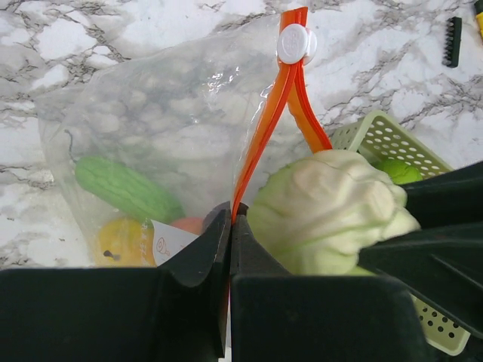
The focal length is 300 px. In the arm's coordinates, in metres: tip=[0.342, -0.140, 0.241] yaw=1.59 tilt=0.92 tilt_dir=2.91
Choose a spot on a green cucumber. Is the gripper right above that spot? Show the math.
Green cucumber: pixel (124, 188)
Where the gripper would land: (183, 200)
Gap right in the picture: about -0.065 m
Gap up in the picture: about 0.015 m
Picture right, in the arm's axes = (cos(yaw), sin(yaw)) = (cos(1.59), sin(1.59)) = (-0.019, 1.000)
Picture up, in the arm's axes = (-sin(yaw), cos(yaw)) = (-1.000, -0.019)
Move = gap right * picture right + gap up * picture up = -0.065 * (-0.019, 1.000) + 0.015 * (-1.000, -0.019) = (-0.014, -0.065) m
Target = tip + move = (0.342, -0.140) + (-0.014, -0.065) = (0.328, -0.205) m
Length of the move = sqrt((-0.014)^2 + (-0.065)^2) = 0.066 m
Lined up (within 0.02 m)? 0.066 >= 0.02, so no
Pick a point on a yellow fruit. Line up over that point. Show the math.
Yellow fruit: pixel (124, 240)
Where the gripper would land: (183, 200)
Gap right in the picture: about -0.066 m
Gap up in the picture: about -0.041 m
Picture right, in the arm's axes = (cos(yaw), sin(yaw)) = (cos(1.59), sin(1.59)) = (-0.019, 1.000)
Picture up, in the arm's axes = (-sin(yaw), cos(yaw)) = (-1.000, -0.019)
Move = gap right * picture right + gap up * picture up = -0.066 * (-0.019, 1.000) + (-0.041) * (-1.000, -0.019) = (0.042, -0.065) m
Target = tip + move = (0.342, -0.140) + (0.042, -0.065) = (0.384, -0.205) m
Length of the move = sqrt(0.042^2 + (-0.065)^2) = 0.077 m
Lined up to begin with (within 0.02 m)? 0.077 >= 0.02, so no
